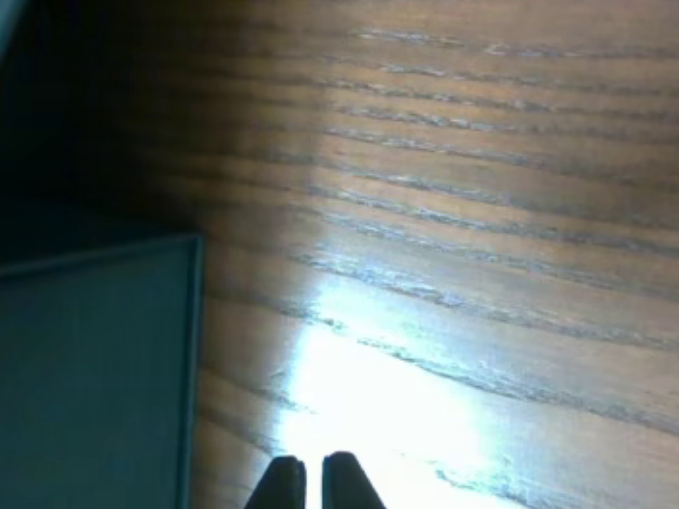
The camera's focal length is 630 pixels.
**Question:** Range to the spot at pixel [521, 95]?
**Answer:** 0.129m.

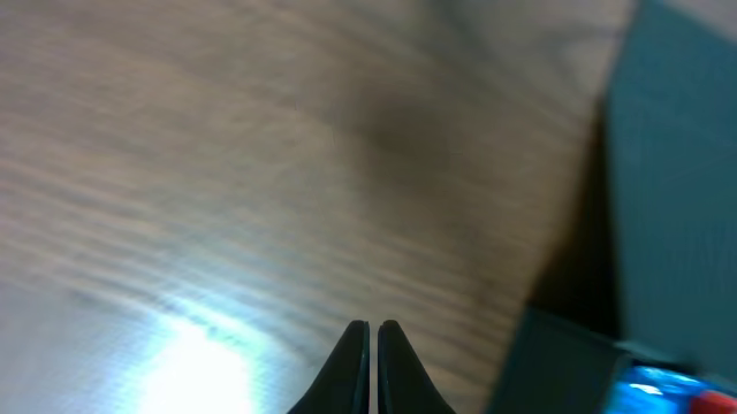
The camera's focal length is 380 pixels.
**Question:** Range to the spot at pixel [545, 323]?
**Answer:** 0.228m.

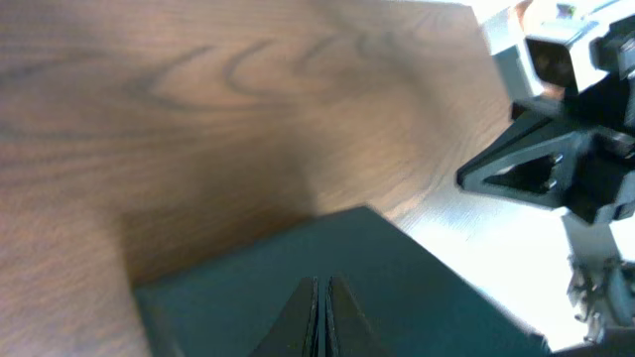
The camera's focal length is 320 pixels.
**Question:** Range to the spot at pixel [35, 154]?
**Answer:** 0.235m.

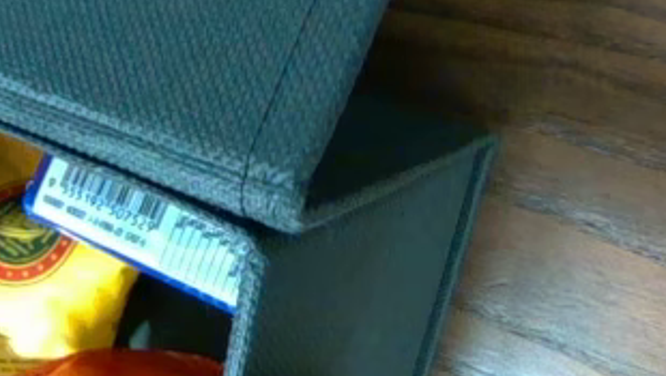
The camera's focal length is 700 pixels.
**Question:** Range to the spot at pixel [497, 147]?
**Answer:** 0.134m.

